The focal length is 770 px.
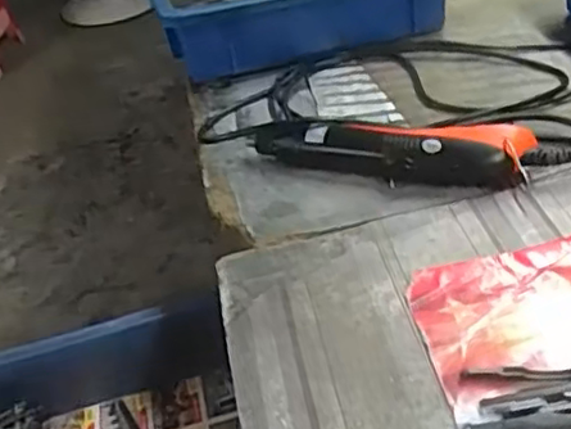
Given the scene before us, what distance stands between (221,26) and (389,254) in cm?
31.3

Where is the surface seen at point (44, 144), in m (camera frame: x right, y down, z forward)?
(-0.633, -0.186, 2.114)

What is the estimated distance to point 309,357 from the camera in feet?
1.435

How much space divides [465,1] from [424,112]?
0.853 ft

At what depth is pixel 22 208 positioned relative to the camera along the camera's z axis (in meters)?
1.936

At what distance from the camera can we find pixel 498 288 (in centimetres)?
45.0

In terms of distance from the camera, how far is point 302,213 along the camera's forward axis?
546 millimetres

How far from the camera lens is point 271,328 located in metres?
0.459

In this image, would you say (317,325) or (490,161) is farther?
(490,161)

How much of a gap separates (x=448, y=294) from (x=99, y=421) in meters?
0.351

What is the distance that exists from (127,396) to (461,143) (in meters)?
0.360

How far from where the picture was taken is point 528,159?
1.694 ft

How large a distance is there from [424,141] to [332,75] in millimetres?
211

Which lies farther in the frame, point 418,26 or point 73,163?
point 73,163

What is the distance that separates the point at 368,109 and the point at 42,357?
334mm

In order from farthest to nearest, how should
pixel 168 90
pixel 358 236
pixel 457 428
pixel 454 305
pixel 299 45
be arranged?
pixel 168 90 > pixel 299 45 > pixel 358 236 > pixel 454 305 > pixel 457 428

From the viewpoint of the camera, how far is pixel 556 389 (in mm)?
377

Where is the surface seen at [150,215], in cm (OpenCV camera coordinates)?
(-30.9, 0.1, 183.0)

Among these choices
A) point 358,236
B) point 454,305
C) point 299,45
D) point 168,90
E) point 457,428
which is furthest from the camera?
point 168,90

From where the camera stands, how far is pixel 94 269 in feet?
5.312

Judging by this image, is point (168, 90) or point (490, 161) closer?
point (490, 161)

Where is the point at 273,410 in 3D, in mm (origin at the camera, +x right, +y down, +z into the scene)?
(-6, 102, 408)

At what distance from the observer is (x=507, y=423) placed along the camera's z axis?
36.7 centimetres
